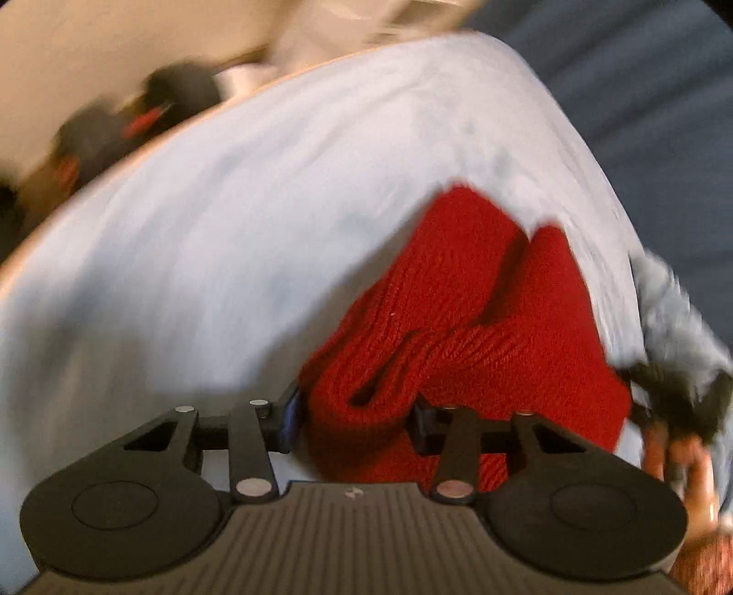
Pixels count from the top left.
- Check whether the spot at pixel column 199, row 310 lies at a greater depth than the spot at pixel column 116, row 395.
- yep
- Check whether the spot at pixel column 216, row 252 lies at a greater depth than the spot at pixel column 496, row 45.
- nope
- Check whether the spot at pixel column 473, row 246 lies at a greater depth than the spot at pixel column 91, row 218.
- yep
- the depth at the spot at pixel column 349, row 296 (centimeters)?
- 22.2 cm
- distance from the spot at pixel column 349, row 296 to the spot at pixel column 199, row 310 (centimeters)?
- 9.6 cm
